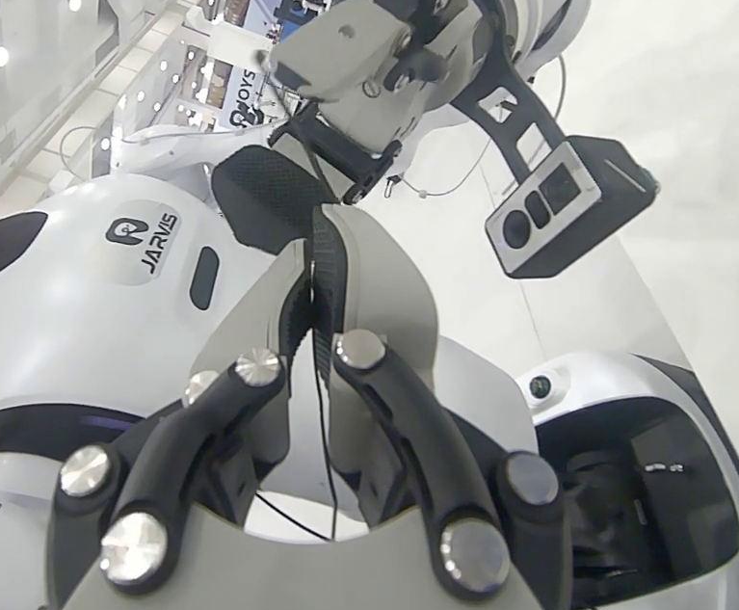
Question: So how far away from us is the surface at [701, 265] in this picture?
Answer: I'd estimate 17.6 inches.

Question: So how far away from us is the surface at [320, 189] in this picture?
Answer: I'd estimate 7.6 inches.

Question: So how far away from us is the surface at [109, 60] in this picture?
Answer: I'd estimate 206.2 inches.

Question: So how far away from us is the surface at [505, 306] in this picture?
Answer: I'd estimate 64.2 inches.

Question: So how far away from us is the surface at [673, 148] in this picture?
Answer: I'd estimate 19.5 inches.

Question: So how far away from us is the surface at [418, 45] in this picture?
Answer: I'd estimate 6.8 inches.

